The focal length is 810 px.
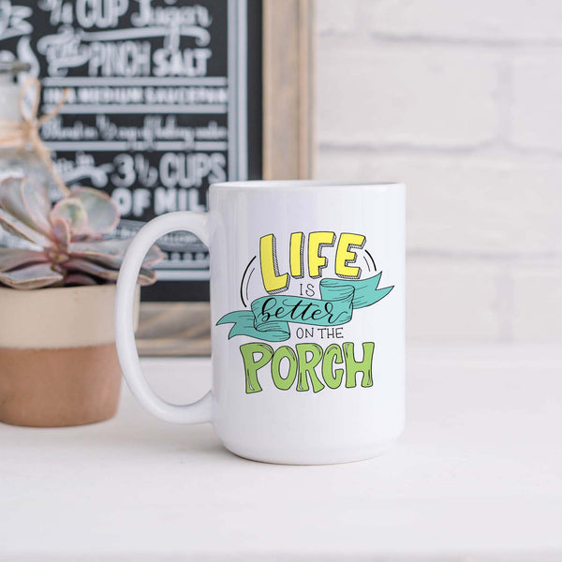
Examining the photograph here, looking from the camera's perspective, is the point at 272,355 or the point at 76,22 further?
the point at 76,22

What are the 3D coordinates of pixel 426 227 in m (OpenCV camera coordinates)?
(0.16, -0.06, 0.87)

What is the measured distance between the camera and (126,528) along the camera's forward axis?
0.41 metres

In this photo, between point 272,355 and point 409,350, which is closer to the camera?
point 272,355

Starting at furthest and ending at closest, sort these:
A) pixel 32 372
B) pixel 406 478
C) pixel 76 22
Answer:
pixel 76 22
pixel 32 372
pixel 406 478

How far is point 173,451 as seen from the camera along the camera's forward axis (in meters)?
0.53

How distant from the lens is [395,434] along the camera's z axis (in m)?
0.51

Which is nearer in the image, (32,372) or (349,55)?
(32,372)

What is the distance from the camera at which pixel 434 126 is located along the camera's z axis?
85 cm

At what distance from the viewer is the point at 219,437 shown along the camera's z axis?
0.52 metres

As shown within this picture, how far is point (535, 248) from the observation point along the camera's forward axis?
2.89 ft

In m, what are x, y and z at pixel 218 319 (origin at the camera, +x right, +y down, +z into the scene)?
(-0.04, 0.02, 0.51)

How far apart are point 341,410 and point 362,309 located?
6cm

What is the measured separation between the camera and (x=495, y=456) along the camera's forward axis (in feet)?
1.70

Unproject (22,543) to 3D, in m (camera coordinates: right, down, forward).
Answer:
(-0.13, 0.13, 0.39)

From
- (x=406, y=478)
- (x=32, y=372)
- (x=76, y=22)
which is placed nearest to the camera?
(x=406, y=478)

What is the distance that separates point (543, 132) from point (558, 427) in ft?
1.29

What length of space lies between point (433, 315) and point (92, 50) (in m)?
0.45

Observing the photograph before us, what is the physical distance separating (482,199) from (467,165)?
0.04m

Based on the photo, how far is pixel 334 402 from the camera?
488 mm

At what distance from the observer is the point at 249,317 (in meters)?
0.49

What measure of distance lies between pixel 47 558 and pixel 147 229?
211mm

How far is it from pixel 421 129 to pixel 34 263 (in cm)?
44
